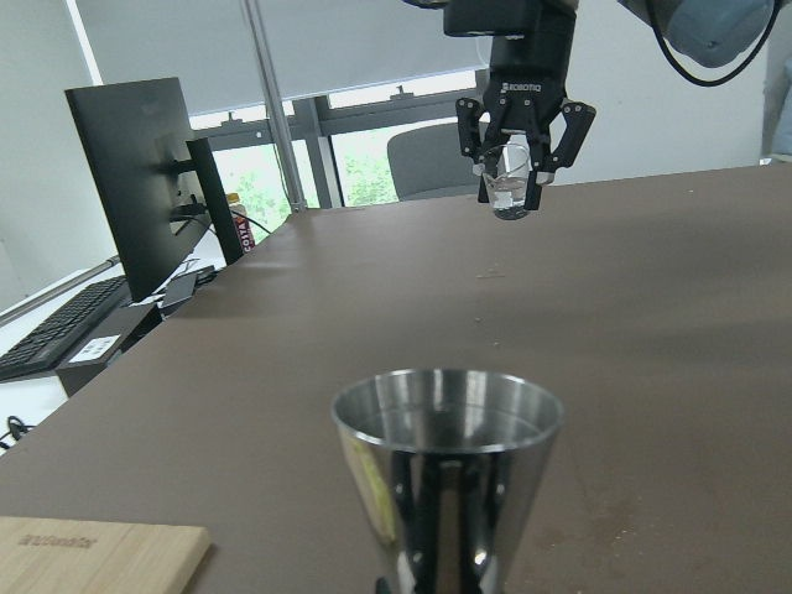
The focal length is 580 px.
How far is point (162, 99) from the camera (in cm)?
110.2
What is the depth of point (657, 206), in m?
1.030
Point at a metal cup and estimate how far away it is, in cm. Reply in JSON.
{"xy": [416, 415], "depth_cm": 13.6}
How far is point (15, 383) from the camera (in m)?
0.987
